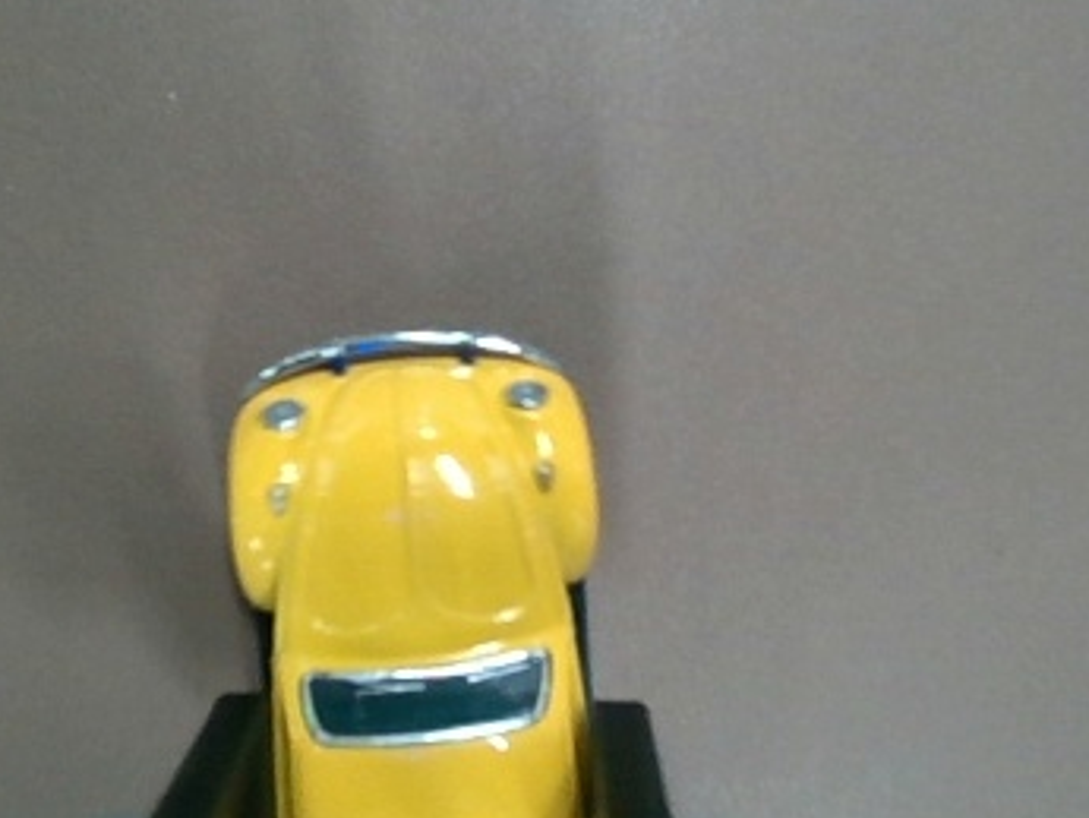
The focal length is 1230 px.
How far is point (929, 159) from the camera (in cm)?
17.7
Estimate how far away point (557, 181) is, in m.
0.172
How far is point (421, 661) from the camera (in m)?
0.141
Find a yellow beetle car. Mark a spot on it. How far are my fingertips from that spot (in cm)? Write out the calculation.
Where the fingertips would meet: pixel (438, 768), depth ~ 16.4 cm
Yellow beetle car: pixel (408, 469), depth ~ 14.4 cm
Ahead = object depth - fingertip depth = 14.4 - 16.4 = -2.0 cm
Right of the fingertips ~ -0.2 cm
Down from the fingertips ~ -4.3 cm
Distance = sqrt(ahead**2 + right**2 + down**2) = sqrt((-2.0)**2 + (-0.2)**2 + (-4.3)**2) = 4.7 cm
